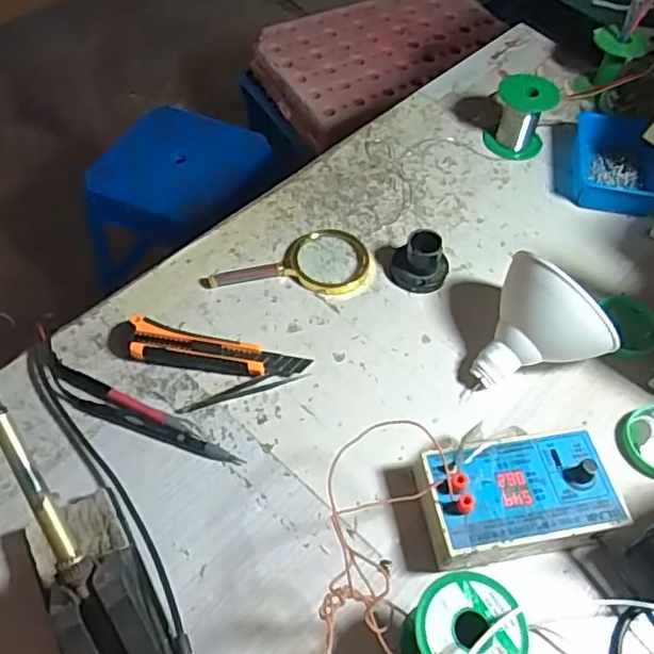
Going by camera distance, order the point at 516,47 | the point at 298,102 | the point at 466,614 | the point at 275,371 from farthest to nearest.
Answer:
the point at 298,102, the point at 516,47, the point at 275,371, the point at 466,614

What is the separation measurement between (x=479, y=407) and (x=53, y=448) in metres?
0.365

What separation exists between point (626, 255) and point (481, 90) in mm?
321

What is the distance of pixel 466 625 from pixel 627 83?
0.728 meters

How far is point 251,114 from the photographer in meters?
1.522

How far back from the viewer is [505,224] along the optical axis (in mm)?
688

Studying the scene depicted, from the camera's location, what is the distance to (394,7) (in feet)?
5.134

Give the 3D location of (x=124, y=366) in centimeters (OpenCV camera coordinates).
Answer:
(-18.4, 3.6, 56.4)

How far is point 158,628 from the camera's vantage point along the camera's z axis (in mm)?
418

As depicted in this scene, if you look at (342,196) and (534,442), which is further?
(342,196)

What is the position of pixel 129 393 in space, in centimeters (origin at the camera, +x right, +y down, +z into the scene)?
(-17.4, 5.9, 54.8)

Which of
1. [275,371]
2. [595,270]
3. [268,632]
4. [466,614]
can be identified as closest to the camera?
[466,614]

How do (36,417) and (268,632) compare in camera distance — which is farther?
(36,417)

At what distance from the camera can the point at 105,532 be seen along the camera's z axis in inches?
18.05

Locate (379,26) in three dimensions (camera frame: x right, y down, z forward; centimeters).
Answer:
(12.7, -72.2, 149.7)

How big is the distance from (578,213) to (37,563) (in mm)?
628

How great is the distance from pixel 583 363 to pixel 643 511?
0.462 ft

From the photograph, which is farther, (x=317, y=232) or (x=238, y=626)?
(x=317, y=232)

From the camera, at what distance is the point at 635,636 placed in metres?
0.444

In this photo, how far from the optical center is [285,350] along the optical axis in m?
0.572

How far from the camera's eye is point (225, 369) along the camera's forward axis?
55.7 centimetres

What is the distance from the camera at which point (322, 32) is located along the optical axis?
1468mm

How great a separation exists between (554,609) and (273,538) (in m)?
0.212
